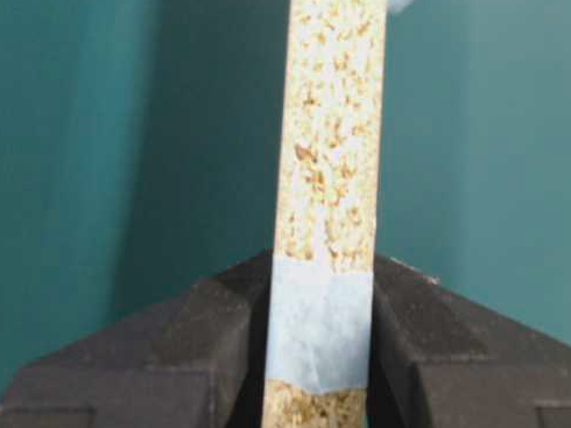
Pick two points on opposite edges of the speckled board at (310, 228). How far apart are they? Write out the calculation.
Physical size: about 1.6 cm
Edge pixels: (275, 226), (375, 233)
Apparent size = sqrt((375 - 275)^2 + (233 - 226)^2) = 100 px
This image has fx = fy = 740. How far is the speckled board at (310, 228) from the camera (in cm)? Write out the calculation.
Depth = focal length * physical size / apparent size = 740 * 1.6 / 100 = 11.8 cm
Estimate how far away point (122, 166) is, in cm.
19.0
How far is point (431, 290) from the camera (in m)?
0.115
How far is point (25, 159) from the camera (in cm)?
19.6
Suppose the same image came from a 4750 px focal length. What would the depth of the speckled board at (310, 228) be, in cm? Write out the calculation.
Depth = focal length * physical size / apparent size = 4750 * 1.6 / 100 = 76.0 cm
